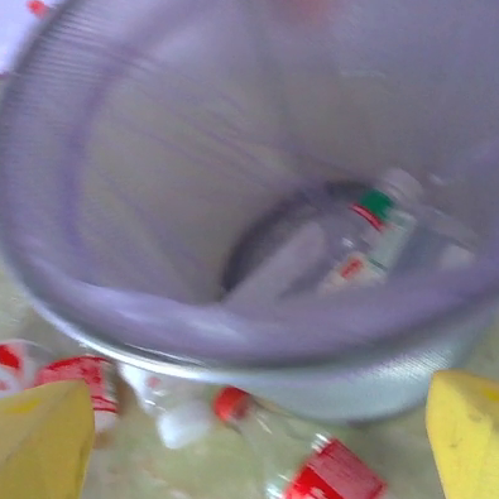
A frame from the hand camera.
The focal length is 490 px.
Relative to my fingertips, how far to the side is the bottle seen at (317, 476) (centimeters)? Answer: The lateral offset of the bottle seen at (317, 476) from the gripper fingertips is 4.1 cm to the right.
How far is the bottle seen at (317, 476) displaced vertically from the end effector's aim, in the end effector frame (centimeters)? Answer: Aligning the fingers with the bottle seen at (317, 476), as seen in the wrist camera, takes a vertical move of 21.1 cm down.
tcp to the bottle seen at (317, 476) along the approach axis, how far
(Unit: centimeters) Answer: Measured along the approach axis, the fingertips are short of the bottle seen at (317, 476) by 13.9 cm.
